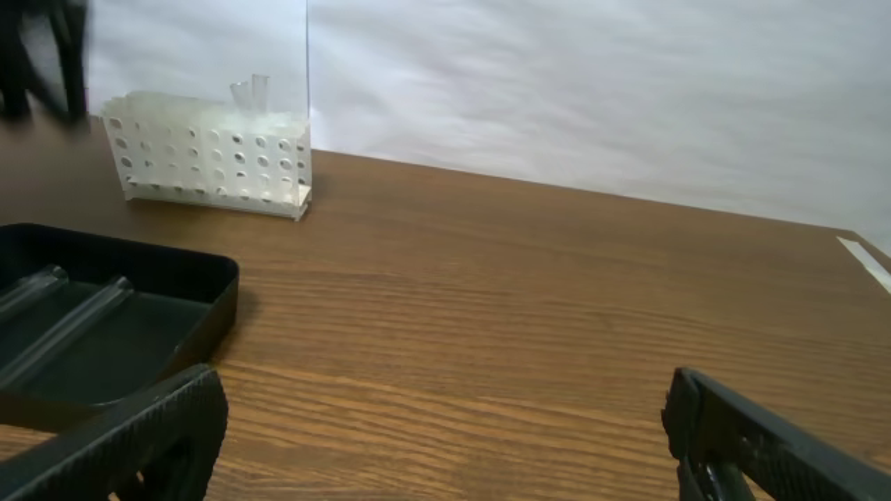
Prompt: I need the approach-axis distance from the fingertips to the black tray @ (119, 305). [centimeters]
Response: Approx. 19.8 cm

Prompt: Looking at the image, is the black tray situated on the gripper's left or right?
Response: Left

